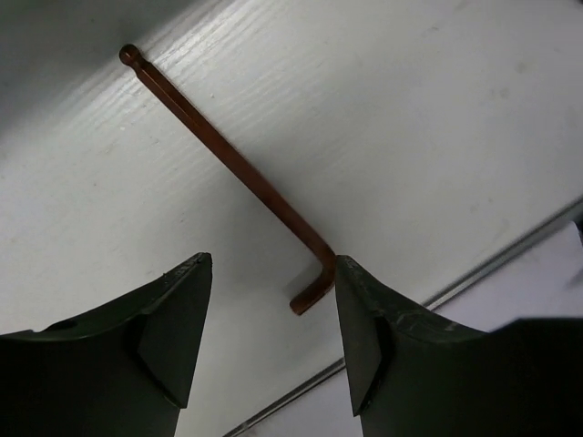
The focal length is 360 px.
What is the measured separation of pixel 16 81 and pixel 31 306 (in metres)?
0.128

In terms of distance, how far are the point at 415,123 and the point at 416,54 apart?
1.46 inches

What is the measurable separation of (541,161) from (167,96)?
0.764 feet

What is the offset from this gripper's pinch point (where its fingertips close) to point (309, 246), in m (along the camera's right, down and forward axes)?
(0.020, -0.002, 0.072)

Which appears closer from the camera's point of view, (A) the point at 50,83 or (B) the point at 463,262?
(A) the point at 50,83

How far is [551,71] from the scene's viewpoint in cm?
20.9

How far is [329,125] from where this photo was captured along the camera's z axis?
0.201 m

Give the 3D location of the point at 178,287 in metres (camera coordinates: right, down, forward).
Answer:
(-0.031, 0.019, 0.105)

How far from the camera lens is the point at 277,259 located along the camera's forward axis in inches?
8.92

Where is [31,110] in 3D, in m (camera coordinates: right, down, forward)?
(-0.126, -0.055, 0.175)

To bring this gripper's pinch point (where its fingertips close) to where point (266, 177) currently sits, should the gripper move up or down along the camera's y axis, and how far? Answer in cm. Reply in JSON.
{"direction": "up", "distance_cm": 4.3}

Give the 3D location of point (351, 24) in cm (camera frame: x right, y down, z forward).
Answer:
(3.4, -10.2, 18.3)

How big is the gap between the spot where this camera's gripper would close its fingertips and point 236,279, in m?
0.084

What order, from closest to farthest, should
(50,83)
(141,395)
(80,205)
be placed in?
(141,395) → (50,83) → (80,205)

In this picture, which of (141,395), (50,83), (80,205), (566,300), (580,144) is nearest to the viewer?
(141,395)

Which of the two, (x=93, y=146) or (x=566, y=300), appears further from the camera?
(x=566, y=300)

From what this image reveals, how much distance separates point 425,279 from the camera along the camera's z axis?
0.250 meters

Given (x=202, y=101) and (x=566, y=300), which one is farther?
(x=566, y=300)

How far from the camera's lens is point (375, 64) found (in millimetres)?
193

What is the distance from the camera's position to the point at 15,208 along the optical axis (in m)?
0.191

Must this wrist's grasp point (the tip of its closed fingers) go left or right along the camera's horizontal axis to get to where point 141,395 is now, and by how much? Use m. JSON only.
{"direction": "left", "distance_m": 0.027}

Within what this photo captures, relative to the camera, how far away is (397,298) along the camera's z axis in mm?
97

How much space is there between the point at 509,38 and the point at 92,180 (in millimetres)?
244

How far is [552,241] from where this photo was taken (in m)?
0.251

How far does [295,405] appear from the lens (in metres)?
0.273

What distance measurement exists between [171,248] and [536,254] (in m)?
0.251

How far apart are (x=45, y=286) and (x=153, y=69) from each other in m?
0.142
